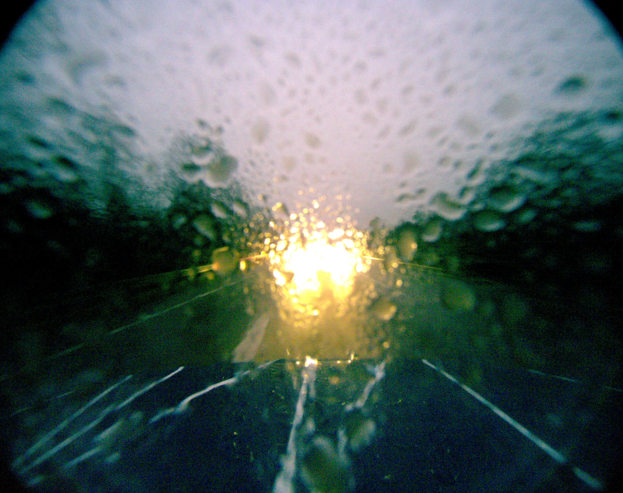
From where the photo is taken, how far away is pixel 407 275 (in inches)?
433

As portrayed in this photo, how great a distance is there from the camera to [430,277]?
33.5 ft

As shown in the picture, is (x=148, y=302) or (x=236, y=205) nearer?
(x=148, y=302)

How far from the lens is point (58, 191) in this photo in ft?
102

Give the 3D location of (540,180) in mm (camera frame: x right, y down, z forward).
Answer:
(29240, -8737, 28048)

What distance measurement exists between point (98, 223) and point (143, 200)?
3658 cm

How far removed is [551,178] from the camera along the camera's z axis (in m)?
25.2

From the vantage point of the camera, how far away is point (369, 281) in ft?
32.5

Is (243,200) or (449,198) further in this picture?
(243,200)

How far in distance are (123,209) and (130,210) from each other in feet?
2.81

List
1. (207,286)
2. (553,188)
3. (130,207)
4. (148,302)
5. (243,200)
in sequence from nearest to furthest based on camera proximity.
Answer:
(148,302) < (207,286) < (130,207) < (553,188) < (243,200)

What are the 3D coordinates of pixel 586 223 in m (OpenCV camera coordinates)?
(49.22, -4.48, 39.40)

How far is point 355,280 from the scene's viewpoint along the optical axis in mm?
10197

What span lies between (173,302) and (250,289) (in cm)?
270

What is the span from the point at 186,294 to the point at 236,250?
28.9 meters

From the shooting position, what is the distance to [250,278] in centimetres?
1216

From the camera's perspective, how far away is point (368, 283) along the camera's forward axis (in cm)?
956

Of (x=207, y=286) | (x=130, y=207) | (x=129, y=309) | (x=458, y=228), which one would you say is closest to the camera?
(x=129, y=309)

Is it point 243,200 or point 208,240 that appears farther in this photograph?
point 243,200

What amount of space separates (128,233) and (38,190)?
67.7 ft

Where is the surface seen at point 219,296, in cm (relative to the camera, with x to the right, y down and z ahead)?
(-326, 168, 768)

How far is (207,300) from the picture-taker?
24.0ft

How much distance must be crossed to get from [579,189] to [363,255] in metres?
24.9
